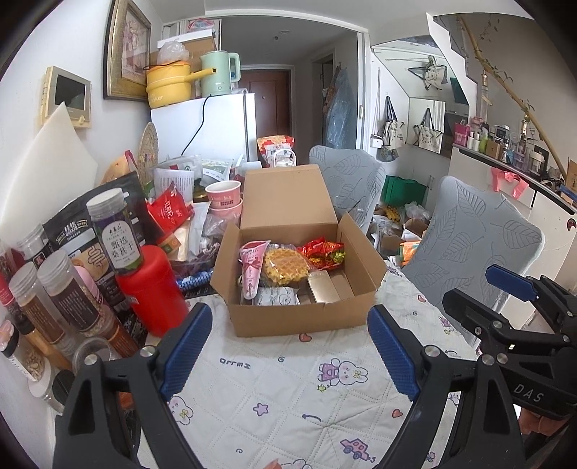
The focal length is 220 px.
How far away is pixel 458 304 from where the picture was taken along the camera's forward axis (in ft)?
0.347

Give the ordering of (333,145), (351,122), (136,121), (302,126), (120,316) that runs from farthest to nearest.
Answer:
(302,126), (333,145), (351,122), (136,121), (120,316)

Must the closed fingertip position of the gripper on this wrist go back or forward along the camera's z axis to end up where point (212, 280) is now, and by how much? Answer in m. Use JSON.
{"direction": "forward", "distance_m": 0.177}

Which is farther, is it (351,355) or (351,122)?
(351,122)

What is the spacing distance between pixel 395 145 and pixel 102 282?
2.315 m

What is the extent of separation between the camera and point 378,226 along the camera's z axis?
1765 mm

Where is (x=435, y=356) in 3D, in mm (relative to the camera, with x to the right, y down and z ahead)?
(59, 44, 65)

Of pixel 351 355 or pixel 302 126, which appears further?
pixel 302 126

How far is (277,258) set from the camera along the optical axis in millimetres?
425

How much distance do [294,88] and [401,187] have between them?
2.574m

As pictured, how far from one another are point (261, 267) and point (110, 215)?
0.269m

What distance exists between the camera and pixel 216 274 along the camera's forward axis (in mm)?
326

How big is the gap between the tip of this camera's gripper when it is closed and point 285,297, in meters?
0.250

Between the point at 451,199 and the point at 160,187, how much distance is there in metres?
0.922

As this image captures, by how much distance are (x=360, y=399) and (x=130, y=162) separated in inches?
41.13

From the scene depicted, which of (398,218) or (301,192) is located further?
(398,218)

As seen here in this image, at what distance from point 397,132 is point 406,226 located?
942 millimetres

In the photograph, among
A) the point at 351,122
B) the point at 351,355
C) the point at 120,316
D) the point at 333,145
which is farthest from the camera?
the point at 333,145

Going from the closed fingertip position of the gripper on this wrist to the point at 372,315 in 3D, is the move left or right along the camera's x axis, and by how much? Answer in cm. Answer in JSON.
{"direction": "right", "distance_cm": 4.5}

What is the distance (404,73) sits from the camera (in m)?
1.502

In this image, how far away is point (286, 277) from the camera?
1.316 feet

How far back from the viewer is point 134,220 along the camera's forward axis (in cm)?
35.1

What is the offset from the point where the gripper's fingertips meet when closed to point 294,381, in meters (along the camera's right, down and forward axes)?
(0.011, 0.169, 0.155)

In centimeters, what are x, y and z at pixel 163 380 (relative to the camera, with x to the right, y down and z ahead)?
(-4.5, 5.0, 6.0)

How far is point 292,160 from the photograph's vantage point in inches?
32.03

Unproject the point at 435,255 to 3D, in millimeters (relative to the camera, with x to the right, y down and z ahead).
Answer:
(507, 38, 638)

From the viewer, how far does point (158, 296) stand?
0.986 feet
